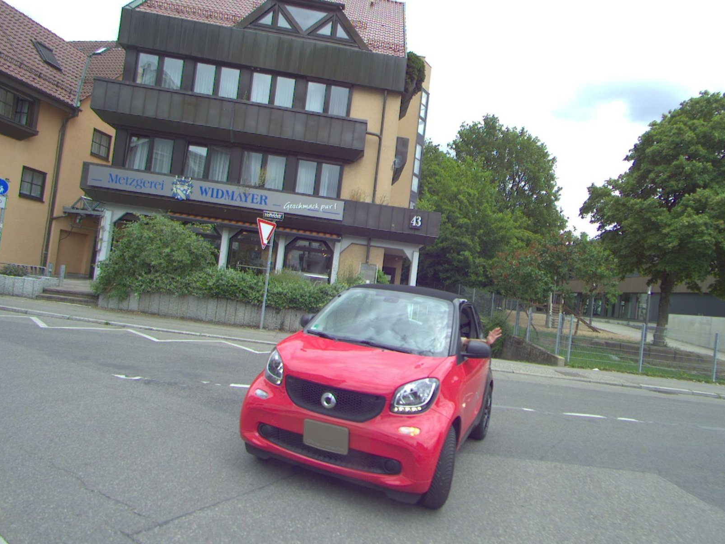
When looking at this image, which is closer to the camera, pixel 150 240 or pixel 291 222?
pixel 150 240

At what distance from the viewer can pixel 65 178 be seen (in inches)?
855

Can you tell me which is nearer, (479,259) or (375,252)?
(375,252)

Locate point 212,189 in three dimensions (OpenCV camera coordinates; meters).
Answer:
(-5.14, -2.73, 15.89)

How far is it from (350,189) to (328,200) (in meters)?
1.20

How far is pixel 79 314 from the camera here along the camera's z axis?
1118cm

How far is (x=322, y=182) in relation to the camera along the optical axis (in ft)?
56.3

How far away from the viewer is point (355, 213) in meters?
16.1

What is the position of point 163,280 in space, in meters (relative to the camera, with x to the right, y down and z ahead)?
(-5.32, 0.22, 12.41)

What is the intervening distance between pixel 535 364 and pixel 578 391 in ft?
12.8

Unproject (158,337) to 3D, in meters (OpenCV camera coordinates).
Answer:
(-4.20, 1.31, 9.52)

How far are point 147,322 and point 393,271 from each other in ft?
40.7

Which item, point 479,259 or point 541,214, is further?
point 541,214

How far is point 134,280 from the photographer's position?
12410 millimetres

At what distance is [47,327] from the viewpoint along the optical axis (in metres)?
9.23

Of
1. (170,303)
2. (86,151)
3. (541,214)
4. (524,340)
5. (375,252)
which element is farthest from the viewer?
(541,214)

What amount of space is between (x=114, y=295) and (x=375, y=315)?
32.0ft

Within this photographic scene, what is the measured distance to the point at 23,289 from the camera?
12.5 metres

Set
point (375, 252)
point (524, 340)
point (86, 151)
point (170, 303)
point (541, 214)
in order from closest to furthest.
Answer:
1. point (170, 303)
2. point (524, 340)
3. point (375, 252)
4. point (86, 151)
5. point (541, 214)

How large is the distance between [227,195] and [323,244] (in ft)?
13.8

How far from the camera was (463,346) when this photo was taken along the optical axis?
386cm

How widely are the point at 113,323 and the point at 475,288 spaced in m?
17.7

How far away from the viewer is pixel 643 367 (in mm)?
13780
